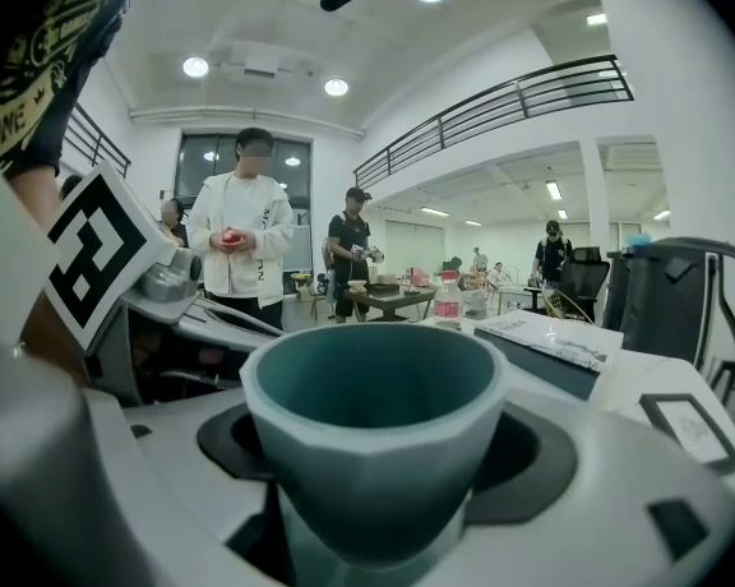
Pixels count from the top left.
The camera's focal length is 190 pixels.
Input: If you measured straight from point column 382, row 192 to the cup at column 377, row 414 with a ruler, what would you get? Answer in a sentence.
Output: Point column 382, row 192 and the cup at column 377, row 414 sit about 4.99 metres from each other.
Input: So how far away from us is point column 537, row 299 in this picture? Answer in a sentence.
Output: Point column 537, row 299 is at a depth of 1.49 metres.
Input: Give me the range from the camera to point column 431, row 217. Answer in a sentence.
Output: From where the picture was taken, point column 431, row 217 is about 6.37 metres away.
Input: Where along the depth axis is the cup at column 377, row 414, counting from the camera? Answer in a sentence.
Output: The depth of the cup at column 377, row 414 is 0.09 metres.
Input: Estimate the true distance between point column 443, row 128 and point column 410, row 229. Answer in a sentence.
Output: The direct distance between point column 443, row 128 and point column 410, row 229 works out to 3.81 metres.
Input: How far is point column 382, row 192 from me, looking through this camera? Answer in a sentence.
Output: The z-distance from the camera to point column 382, row 192 is 4.38 metres.
